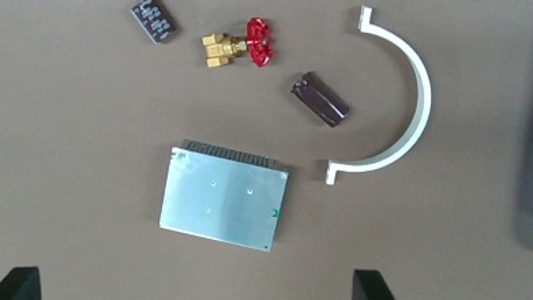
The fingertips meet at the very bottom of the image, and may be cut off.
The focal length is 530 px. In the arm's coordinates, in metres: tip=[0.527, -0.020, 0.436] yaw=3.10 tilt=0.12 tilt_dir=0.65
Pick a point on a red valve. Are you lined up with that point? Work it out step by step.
Red valve: at (259, 38)
Spot straight below the gripper: (258, 88)
Gap right in the picture ≈ 0.004 m
Gap up in the picture ≈ 0.058 m
Picture right, in the arm's axes = (cos(yaw), sin(yaw)) = (cos(3.10), sin(3.10)) = (-0.999, 0.042)
Picture up, in the arm's axes = (-sin(yaw), cos(yaw)) = (-0.042, -0.999)
Move = gap right · picture right + gap up · picture up = 0.004 · (-0.999, 0.042) + 0.058 · (-0.042, -0.999) = (-0.006, -0.058) m
New position = tip + move = (0.527, -0.020) + (-0.006, -0.058) = (0.521, -0.078) m
Length of the move = √((-0.006)² + (-0.058)²) = 0.058 m
Lined up (within 0.02 m)? 0.058 ≥ 0.02, so no
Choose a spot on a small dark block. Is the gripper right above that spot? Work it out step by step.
Small dark block: at (308, 89)
Spot straight below the gripper: (258, 88)
Gap right in the picture ≈ 0.055 m
Gap up in the picture ≈ 0.002 m
Picture right, in the arm's axes = (cos(yaw), sin(yaw)) = (cos(3.10), sin(3.10)) = (-0.999, 0.042)
Picture up, in the arm's axes = (-sin(yaw), cos(yaw)) = (-0.042, -0.999)
Move = gap right · picture right + gap up · picture up = 0.055 · (-0.999, 0.042) + 0.002 · (-0.042, -0.999) = (-0.055, 0.000) m
New position = tip + move = (0.527, -0.020) + (-0.055, 0.000) = (0.472, -0.020) m
Length of the move = √((-0.055)² + 0.000²) = 0.055 m
Lined up (within 0.02 m)? 0.055 ≥ 0.02, so no
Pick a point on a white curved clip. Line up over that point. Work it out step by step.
White curved clip: at (386, 157)
Spot straight below the gripper: (258, 88)
Gap right in the picture ≈ 0.140 m
Gap up in the picture ≈ -0.073 m
Picture right, in the arm's axes = (cos(yaw), sin(yaw)) = (cos(3.10), sin(3.10)) = (-0.999, 0.042)
Picture up, in the arm's axes = (-sin(yaw), cos(yaw)) = (-0.042, -0.999)
Move = gap right · picture right + gap up · picture up = 0.140 · (-0.999, 0.042) + (-0.073) · (-0.042, -0.999) = (-0.137, 0.079) m
New position = tip + move = (0.527, -0.020) + (-0.137, 0.079) = (0.390, 0.059) m
Length of the move = √((-0.137)² + 0.079²) = 0.158 m
Lined up before moving (within 0.02 m)? 0.158 ≥ 0.02, so no
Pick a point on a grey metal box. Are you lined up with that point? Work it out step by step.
Grey metal box: at (222, 194)
Spot straight below the gripper: (258, 88)
Gap right in the picture ≈ -0.038 m
Gap up in the picture ≈ -0.114 m
Picture right, in the arm's axes = (cos(yaw), sin(yaw)) = (cos(3.10), sin(3.10)) = (-0.999, 0.042)
Picture up, in the arm's axes = (-sin(yaw), cos(yaw)) = (-0.042, -0.999)
Move = gap right · picture right + gap up · picture up = -0.038 · (-0.999, 0.042) + (-0.114) · (-0.042, -0.999) = (0.043, 0.112) m
New position = tip + move = (0.527, -0.020) + (0.043, 0.112) = (0.570, 0.092) m
Length of the move = √(0.043² + 0.112²) = 0.120 m
Lined up (within 0.02 m)? 0.120 ≥ 0.02, so no
